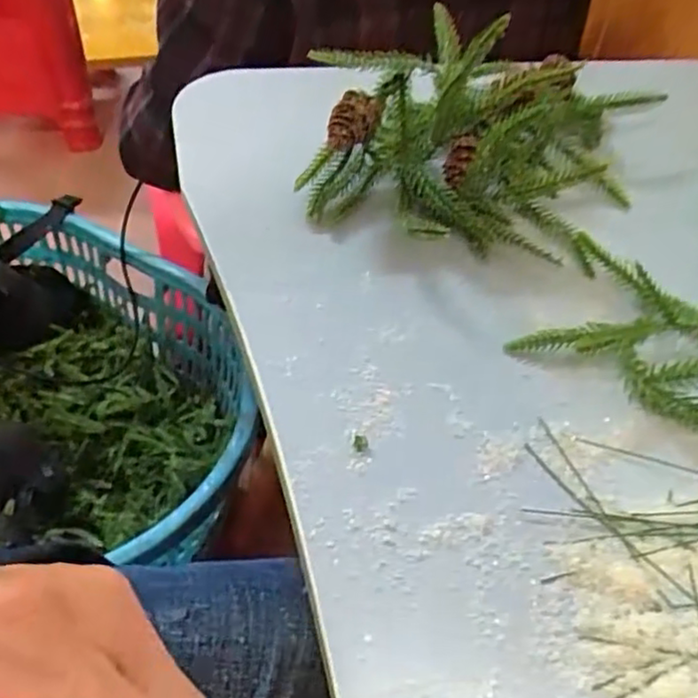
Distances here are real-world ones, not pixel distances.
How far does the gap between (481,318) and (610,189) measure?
136 mm

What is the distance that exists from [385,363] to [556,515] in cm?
9.7

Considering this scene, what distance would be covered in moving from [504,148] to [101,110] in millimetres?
1459

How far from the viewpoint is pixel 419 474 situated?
275mm

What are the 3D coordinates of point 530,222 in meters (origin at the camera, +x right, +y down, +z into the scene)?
(0.101, -0.071, 0.378)

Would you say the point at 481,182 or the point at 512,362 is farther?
the point at 481,182

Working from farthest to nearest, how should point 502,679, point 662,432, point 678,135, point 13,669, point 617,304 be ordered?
point 678,135 > point 617,304 > point 662,432 > point 502,679 > point 13,669

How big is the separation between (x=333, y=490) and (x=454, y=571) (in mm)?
54

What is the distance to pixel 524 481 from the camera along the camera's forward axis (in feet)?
0.909

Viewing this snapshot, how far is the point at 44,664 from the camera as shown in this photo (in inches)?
4.58

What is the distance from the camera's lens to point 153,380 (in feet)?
3.209

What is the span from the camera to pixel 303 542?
253mm

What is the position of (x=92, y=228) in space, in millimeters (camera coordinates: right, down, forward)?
(-365, -172, 964)

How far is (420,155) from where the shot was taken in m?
0.380

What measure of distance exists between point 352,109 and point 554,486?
0.209 metres

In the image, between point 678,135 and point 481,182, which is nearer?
point 481,182

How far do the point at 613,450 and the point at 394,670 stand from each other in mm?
132

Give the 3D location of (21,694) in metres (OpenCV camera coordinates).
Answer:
(-0.054, 0.057, 0.113)

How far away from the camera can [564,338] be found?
323 mm

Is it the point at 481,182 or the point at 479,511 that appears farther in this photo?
the point at 481,182

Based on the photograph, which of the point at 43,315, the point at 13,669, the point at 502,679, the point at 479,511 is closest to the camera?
the point at 13,669

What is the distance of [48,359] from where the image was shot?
3.058 ft

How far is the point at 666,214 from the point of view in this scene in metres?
0.402
